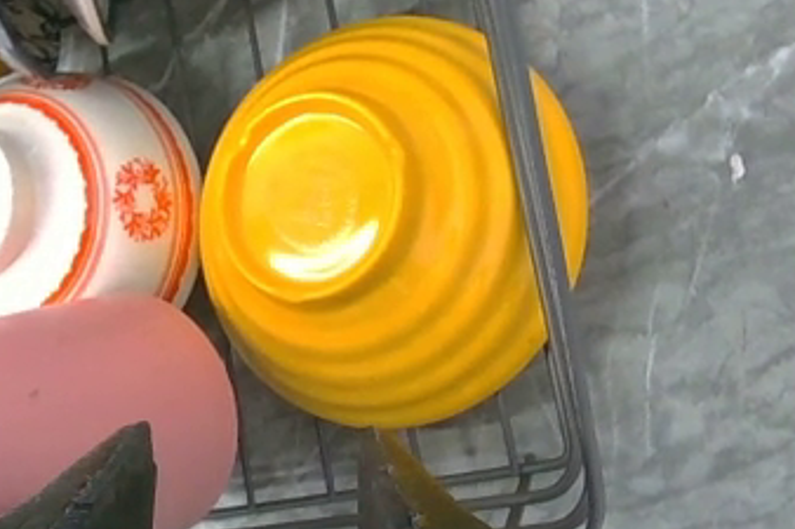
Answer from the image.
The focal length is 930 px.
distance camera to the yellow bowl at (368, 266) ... 23.8 cm
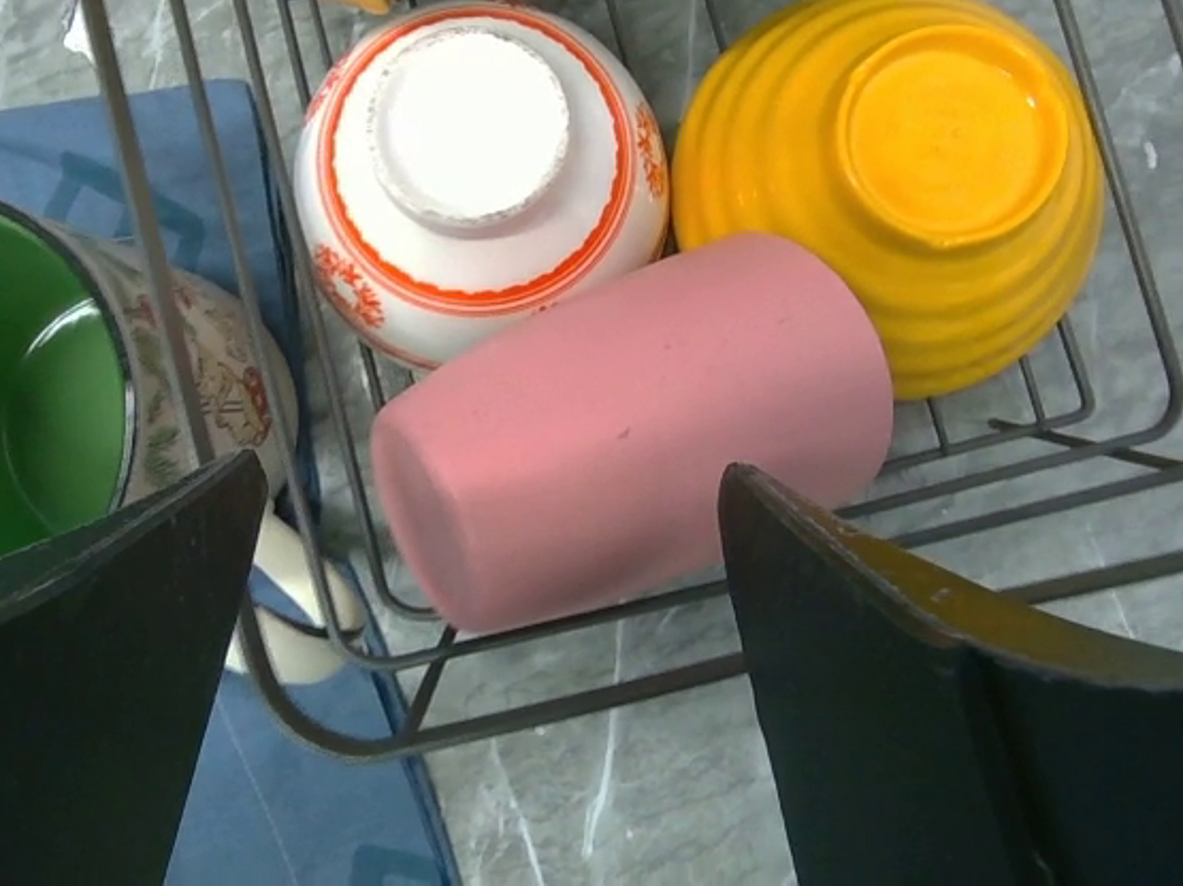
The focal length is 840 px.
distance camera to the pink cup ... 16.3 cm
